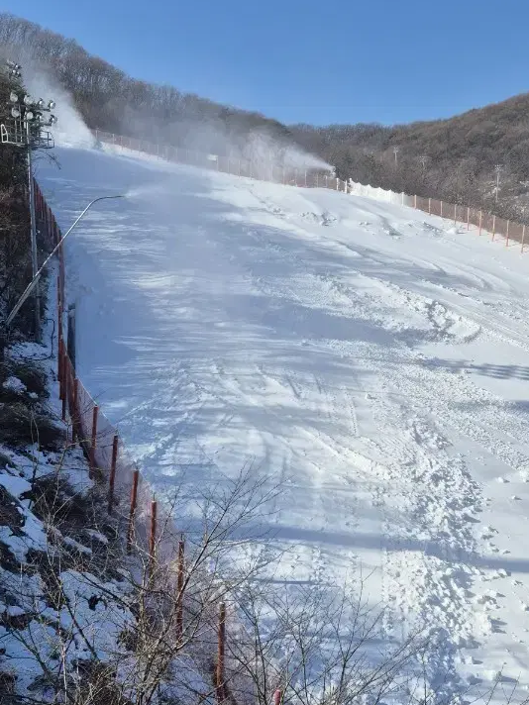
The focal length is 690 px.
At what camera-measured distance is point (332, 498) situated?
16.0 metres

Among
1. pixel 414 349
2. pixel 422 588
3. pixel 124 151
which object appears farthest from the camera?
pixel 124 151

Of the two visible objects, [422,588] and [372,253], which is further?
[372,253]

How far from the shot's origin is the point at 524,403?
2201 cm

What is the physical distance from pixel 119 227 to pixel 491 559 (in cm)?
2602

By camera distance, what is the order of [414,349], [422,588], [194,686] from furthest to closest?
[414,349] → [422,588] → [194,686]

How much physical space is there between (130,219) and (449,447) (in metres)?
23.4

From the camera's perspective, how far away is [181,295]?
27.6 meters

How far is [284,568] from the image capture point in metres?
13.2

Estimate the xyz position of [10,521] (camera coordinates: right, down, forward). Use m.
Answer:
(-4.41, 2.93, 11.69)

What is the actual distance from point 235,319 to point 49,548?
17.1m

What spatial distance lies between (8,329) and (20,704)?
15614 mm

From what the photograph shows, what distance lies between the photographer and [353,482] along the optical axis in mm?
16725

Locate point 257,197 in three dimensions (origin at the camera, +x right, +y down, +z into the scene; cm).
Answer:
(-50, -987, 4369)

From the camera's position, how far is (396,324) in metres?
26.6

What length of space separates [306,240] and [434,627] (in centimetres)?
2578

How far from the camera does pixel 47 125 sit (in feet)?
78.4

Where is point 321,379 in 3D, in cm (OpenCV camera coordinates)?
(178, 86, 2184)

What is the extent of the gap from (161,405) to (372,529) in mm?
7439

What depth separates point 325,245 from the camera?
116 feet

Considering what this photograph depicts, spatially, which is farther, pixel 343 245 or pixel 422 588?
pixel 343 245

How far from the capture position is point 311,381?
852 inches

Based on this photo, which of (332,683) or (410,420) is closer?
(332,683)
